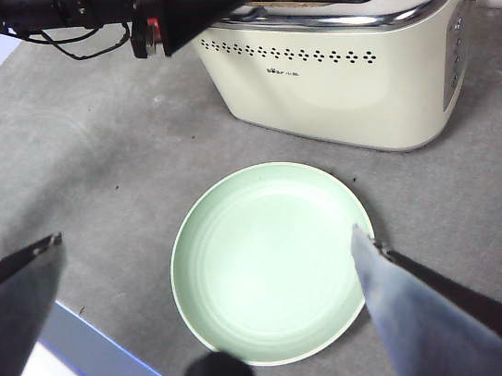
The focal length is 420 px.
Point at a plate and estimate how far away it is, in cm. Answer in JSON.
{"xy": [270, 257], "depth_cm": 42.1}
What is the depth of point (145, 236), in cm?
49.4
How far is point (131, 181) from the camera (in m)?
0.551
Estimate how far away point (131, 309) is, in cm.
45.0
